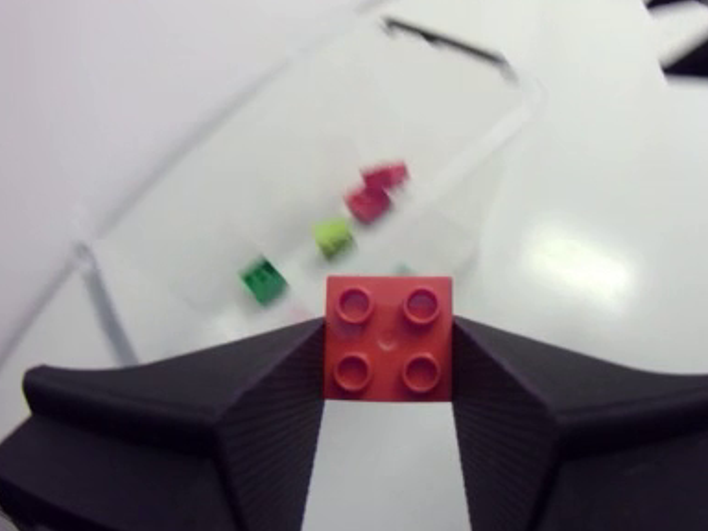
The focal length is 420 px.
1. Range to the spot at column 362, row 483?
28.7 cm
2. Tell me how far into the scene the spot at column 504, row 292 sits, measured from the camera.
34.0 cm
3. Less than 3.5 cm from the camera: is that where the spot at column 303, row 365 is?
no
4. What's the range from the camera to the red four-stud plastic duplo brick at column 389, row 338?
10.2 cm
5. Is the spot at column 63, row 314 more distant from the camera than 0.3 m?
yes
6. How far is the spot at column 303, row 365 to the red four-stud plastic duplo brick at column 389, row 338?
2.7 cm
